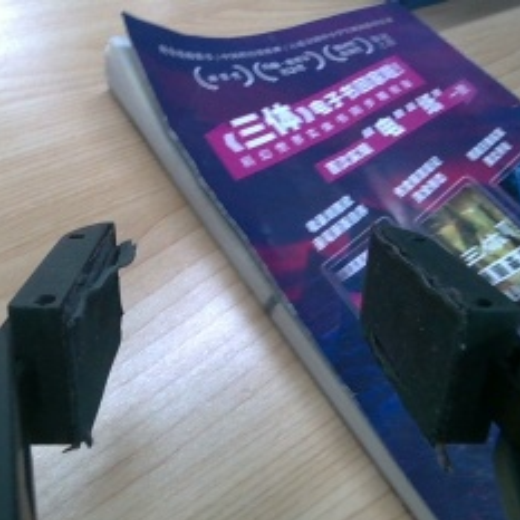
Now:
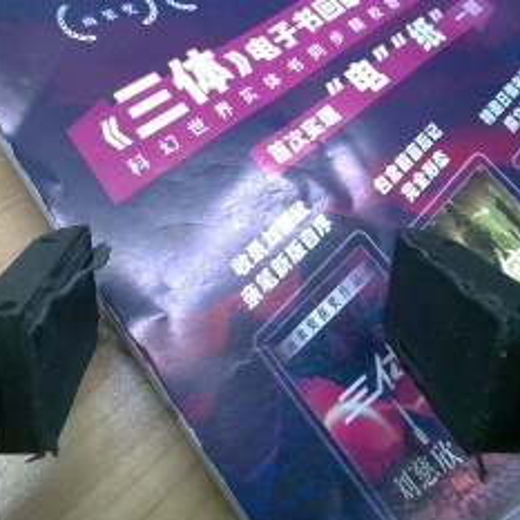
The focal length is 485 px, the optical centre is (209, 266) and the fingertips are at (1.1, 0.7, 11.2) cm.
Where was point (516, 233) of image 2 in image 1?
[492, 224]
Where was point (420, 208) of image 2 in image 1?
[425, 206]
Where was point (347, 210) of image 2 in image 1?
[376, 204]
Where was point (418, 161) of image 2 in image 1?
[424, 179]
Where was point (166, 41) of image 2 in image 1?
[259, 96]
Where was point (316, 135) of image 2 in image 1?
[356, 160]
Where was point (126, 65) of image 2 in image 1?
[236, 106]
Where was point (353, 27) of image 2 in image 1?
[380, 98]
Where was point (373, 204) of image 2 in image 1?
[394, 202]
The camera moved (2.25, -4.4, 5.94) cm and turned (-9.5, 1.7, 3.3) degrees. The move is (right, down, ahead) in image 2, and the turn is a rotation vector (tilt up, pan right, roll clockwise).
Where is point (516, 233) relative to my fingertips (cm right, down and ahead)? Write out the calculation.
In image 1: (492, 224)
Lens distortion: small
With the camera's turn undone = (492, 224) rotated by (9.5, -1.7, -3.3) degrees = (476, 126)
Parallax in y = 126 − 233 = -107 px
Pixels from centre = 126 − 266 = -140 px
Depth = (focal length × move down − pixels from centre × move ahead) / parallax = (485 × (-4.4) − (-140) × 5.94) / (-107) = (-2134 − (-831.6)) / (-107) = -1302.4 / (-107) = 12.2 cm
Right of the camera = (x − centre x) × depth / focal length = (516 − 209) × 12.2 / 485 = 7.7 cm
Down from the camera = (y − centre y) × depth / focal length = (233 − 266) × 12.2 / 485 = -0.8 cm
From the fingertips = (right, down, depth) − fingertips = (7.7, -0.8, 12.2) − (1.1, 0.7, 11.2) = (6.6, -1.5, 1.0) cm
Between the fingers? no
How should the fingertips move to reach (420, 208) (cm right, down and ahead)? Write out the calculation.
In image 1: (425, 206)
Lens distortion: small
With the camera's turn undone = (425, 206) rotated by (9.5, -1.7, -3.3) degrees = (409, 111)
Parallax in y = 111 − 208 = -97 px
Pixels from centre = 111 − 266 = -155 px
Depth = (focal length × move down − pixels from centre × move ahead) / parallax = (485 × (-4.4) − (-155) × 5.94) / (-97) = (-2134 − (-920.7)) / (-97) = -1213.3 / (-97) = 12.5 cm
Right of the camera = (x − centre x) × depth / focal length = (420 − 209) × 12.5 / 485 = 5.4 cm
Down from the camera = (y − centre y) × depth / focal length = (208 − 266) × 12.5 / 485 = -1.5 cm
From the fingertips = (right, down, depth) − fingertips = (5.4, -1.5, 12.5) − (1.1, 0.7, 11.2) = (4.3, -2.2, 1.3) cm
Between the fingers? no
